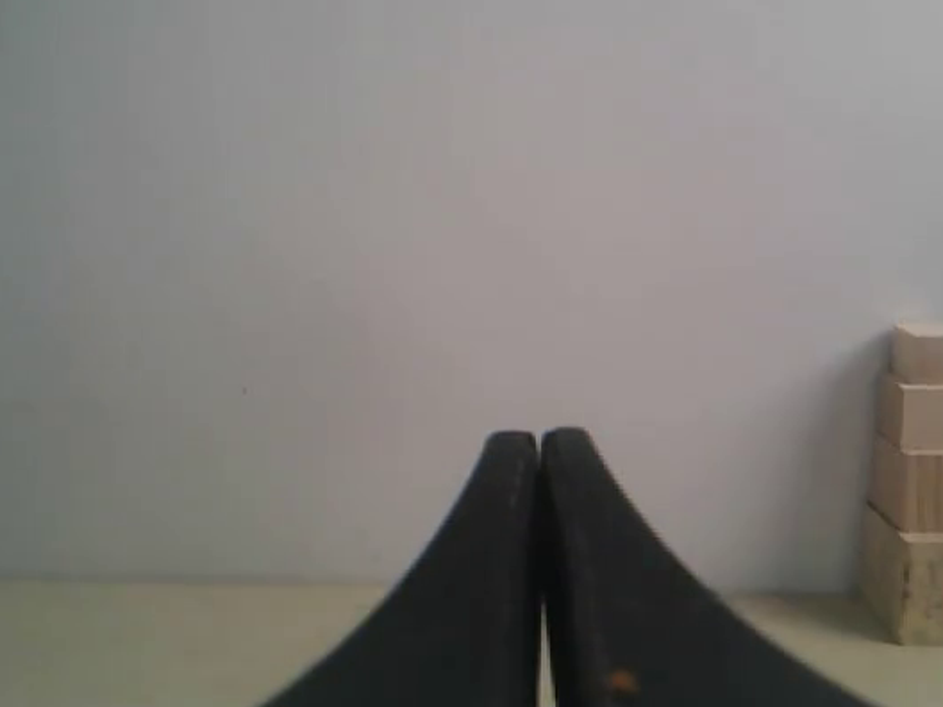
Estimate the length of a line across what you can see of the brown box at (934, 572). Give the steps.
Actual size: about 8.1 cm
Opposite edges: (926, 642), (939, 534)
Size in the image = sqrt((939 - 926)^2 + (642 - 534)^2) = 109 px
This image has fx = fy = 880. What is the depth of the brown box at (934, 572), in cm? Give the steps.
Distance from the camera = focal length * actual size / size in the image = 880 * 8.1 / 109 = 65.4 cm
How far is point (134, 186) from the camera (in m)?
0.669
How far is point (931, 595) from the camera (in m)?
0.637
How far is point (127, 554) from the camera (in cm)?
70.5
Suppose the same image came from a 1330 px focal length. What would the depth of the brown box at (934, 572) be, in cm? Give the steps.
Distance from the camera = focal length * actual size / size in the image = 1330 * 8.1 / 109 = 98.8 cm
